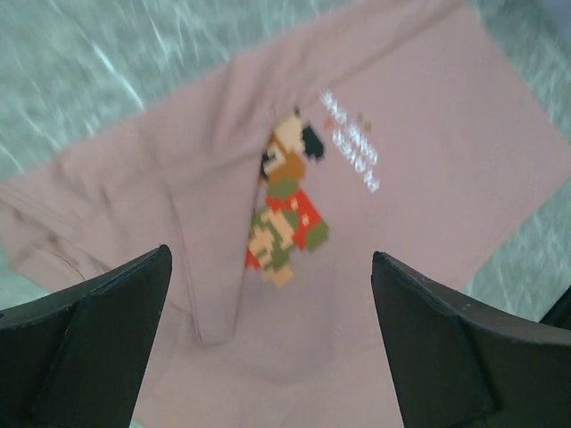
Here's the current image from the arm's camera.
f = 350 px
Of point column 215, row 315 and the shirt at column 402, row 160, the camera is closer to point column 215, row 315.
The scene depth at point column 300, row 187 is 0.376 meters.
A string stretched from point column 73, row 117 to the shirt at column 402, row 160 would measure 0.356 meters.
The camera is separated from point column 72, row 308 by 0.083 meters.
From where the picture was taken, point column 58, row 363 is about 0.076 meters away.
